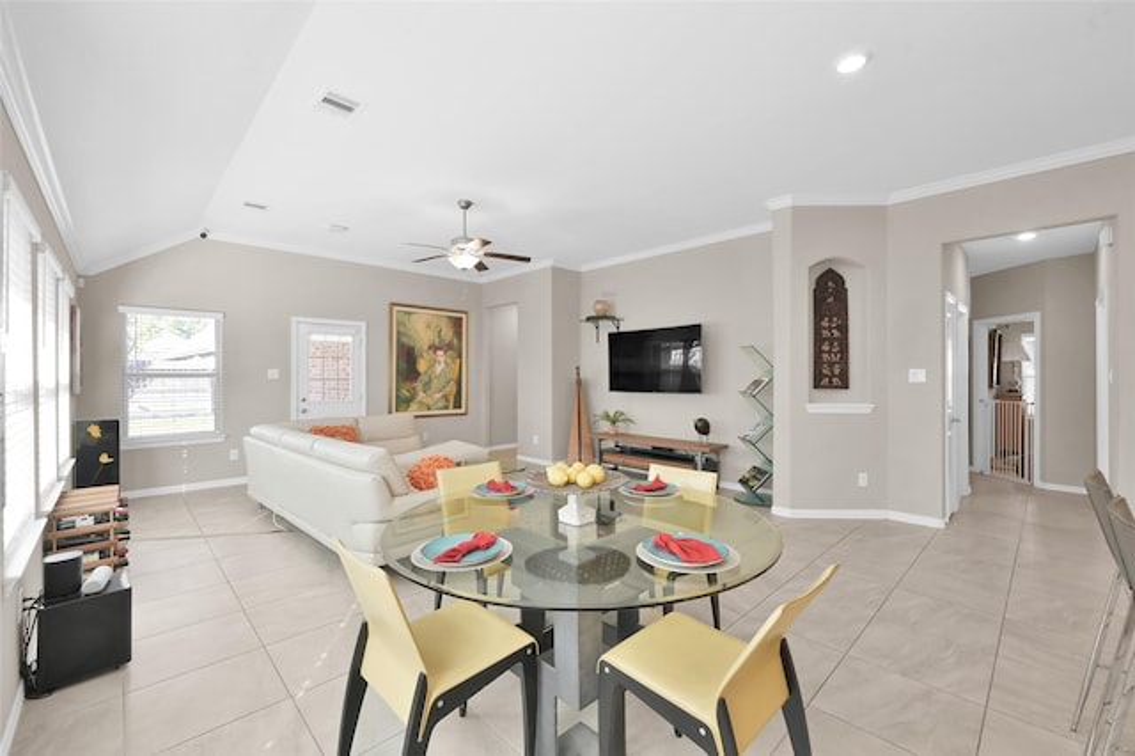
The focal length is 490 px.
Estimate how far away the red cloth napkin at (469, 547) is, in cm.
153.7
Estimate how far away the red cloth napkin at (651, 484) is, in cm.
227.1
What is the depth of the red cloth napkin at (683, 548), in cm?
150.1
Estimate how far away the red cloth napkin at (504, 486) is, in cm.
223.0
